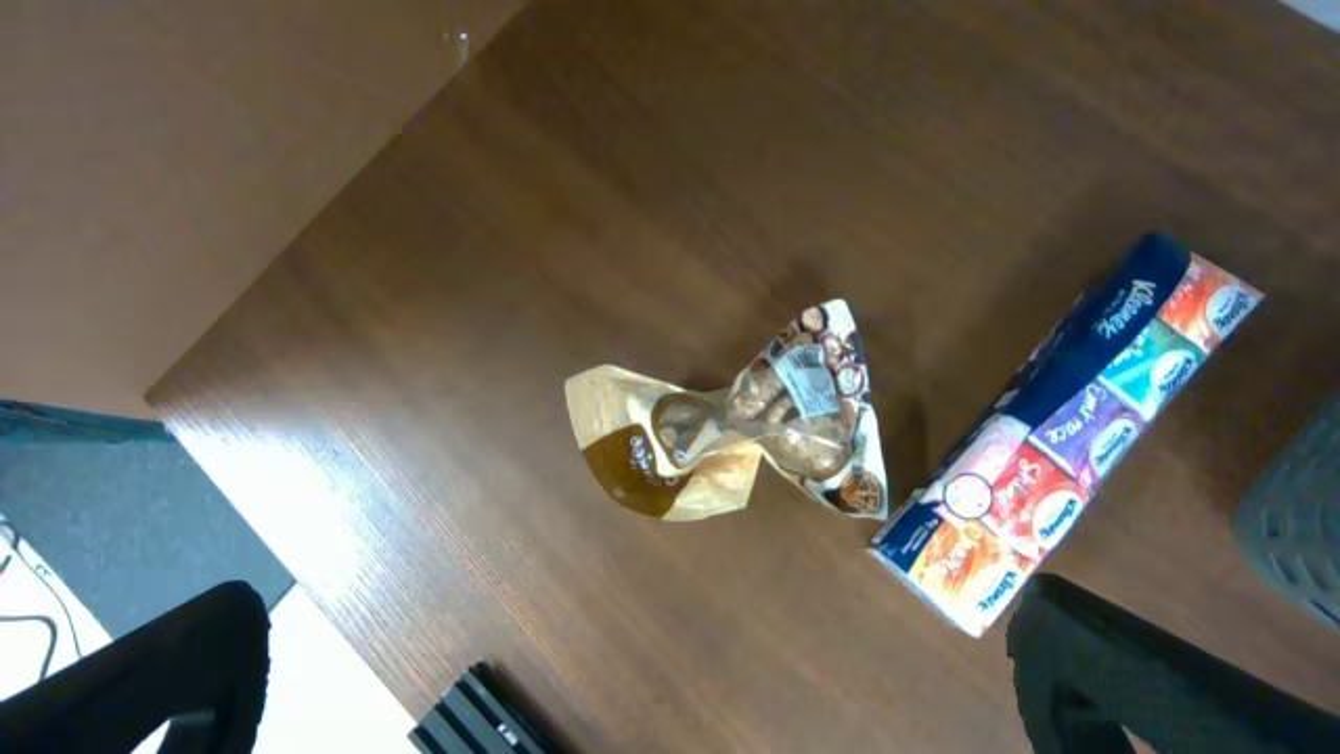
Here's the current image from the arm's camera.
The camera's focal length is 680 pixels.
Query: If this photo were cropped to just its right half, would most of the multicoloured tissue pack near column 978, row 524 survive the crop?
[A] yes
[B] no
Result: [A] yes
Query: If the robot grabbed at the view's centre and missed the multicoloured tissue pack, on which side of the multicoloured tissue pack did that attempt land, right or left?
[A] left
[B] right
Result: [A] left
